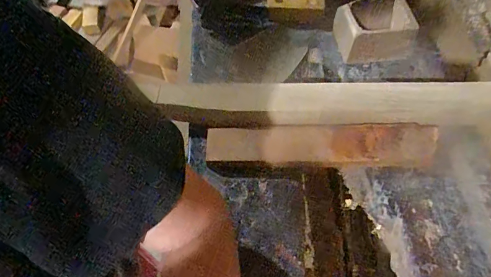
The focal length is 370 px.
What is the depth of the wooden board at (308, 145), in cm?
46.9
